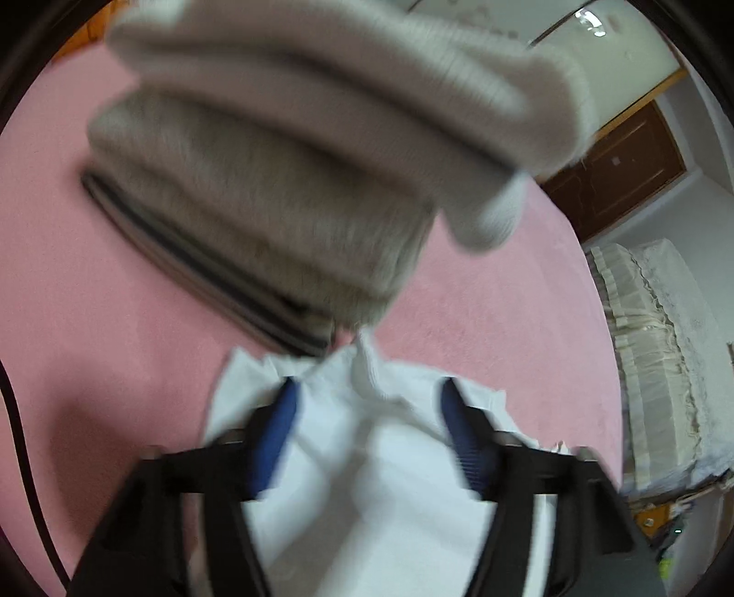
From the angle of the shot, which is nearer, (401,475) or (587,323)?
(401,475)

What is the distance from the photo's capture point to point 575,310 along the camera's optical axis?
475 mm

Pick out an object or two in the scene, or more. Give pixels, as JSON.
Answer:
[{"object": "pink bed", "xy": [92, 321]}, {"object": "small white garment", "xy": [380, 481]}]

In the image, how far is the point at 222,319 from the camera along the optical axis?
0.127 m

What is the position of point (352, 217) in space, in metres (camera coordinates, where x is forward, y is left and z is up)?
(0.094, 0.005, 0.032)

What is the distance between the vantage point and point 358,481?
116mm

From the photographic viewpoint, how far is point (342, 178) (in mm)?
89

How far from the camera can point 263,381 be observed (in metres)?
0.124

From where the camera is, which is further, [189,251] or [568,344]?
[568,344]

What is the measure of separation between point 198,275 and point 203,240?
0.056ft

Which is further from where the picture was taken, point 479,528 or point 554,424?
point 554,424

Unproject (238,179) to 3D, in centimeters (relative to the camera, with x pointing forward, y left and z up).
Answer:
(9.0, 4.8, 4.9)

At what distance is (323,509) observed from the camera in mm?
105

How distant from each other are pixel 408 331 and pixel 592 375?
1.519 ft

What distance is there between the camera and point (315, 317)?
0.135 meters

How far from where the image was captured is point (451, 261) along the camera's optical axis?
26.3cm

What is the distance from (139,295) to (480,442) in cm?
15.4

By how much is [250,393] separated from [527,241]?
519 millimetres
